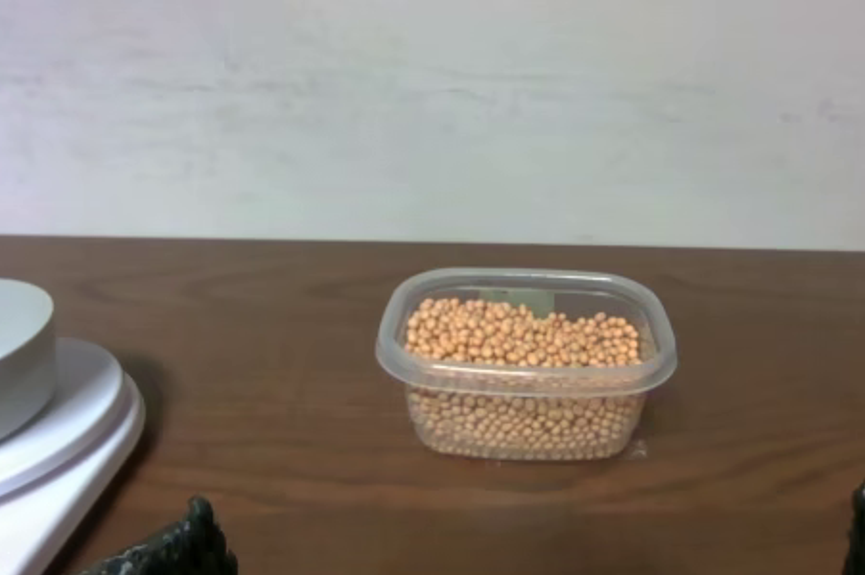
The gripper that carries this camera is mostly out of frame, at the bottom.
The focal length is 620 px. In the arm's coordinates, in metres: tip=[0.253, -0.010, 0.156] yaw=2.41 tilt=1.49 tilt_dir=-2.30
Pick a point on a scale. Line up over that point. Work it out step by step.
Scale: at (4, 499)
Where the gripper would land: below the picture
Gap right in the picture ≈ -0.239 m
Gap up in the picture ≈ 0.145 m
Picture right, in the arm's axes = (cos(yaw), sin(yaw)) = (cos(2.41), sin(2.41)) = (-0.744, 0.668)
Picture up, in the arm's axes = (-sin(yaw), cos(yaw)) = (-0.668, -0.744)
Move = gap right · picture right + gap up · picture up = -0.239 · (-0.744, 0.668) + 0.145 · (-0.668, -0.744) = (0.081, -0.268) m
Goal = tip + move = (0.253, -0.010) + (0.081, -0.268) = (0.334, -0.278) m
Distance to move = √(0.081² + (-0.268)²) = 0.280 m
Lined up before the move (within 0.02 m)? 0.280 ≥ 0.02, so no
